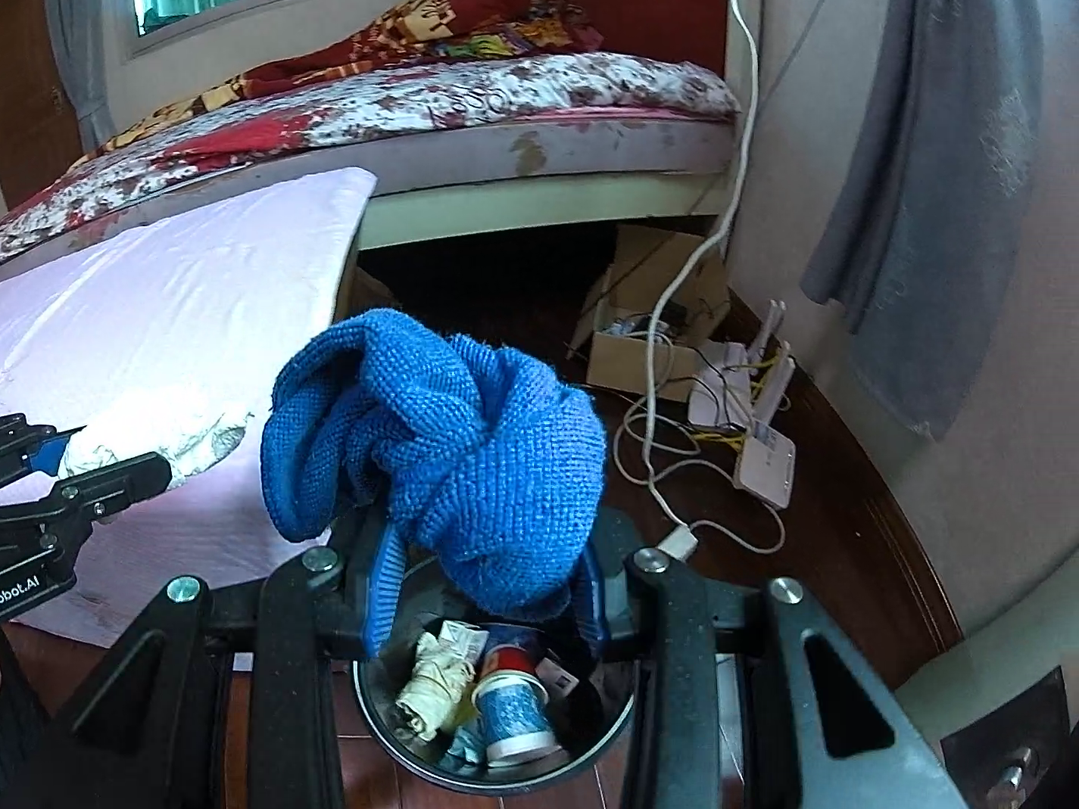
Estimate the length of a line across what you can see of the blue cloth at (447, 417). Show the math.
Real size ≈ 4.7 cm
Endpoints: (403, 541), (475, 341)
Size in pixels = √((475 − 403)² + (541 − 341)²) = 213 px
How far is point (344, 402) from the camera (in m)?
0.106
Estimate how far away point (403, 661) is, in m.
0.407
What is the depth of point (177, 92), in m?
1.616
